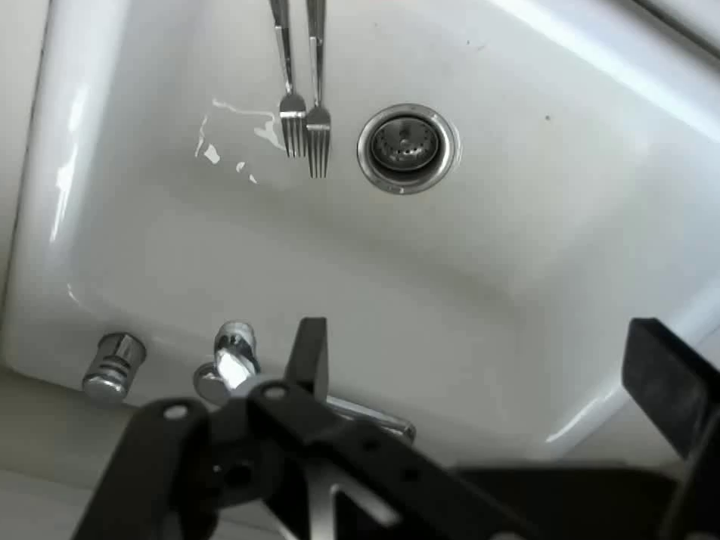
Question: Point [635, 363] vs point [392, 299]: is the first one farther from the camera?
Answer: Nope

Question: What's the z-distance of point [372, 39] from the camera? Answer in mm.
Answer: 587 mm

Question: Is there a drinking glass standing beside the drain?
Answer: No, there is not.

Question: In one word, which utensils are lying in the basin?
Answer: Forks

Question: What is the depth value of point [573, 366]? Answer in mm.
Answer: 686 mm

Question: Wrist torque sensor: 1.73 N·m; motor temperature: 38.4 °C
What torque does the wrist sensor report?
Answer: The wrist sensor reports a torque of 1.73 N·m.

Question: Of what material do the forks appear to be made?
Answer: Shiny metal

Question: I need to know: is the white sink at [377, 285] over 1700 mm from the camera?
Answer: Nope

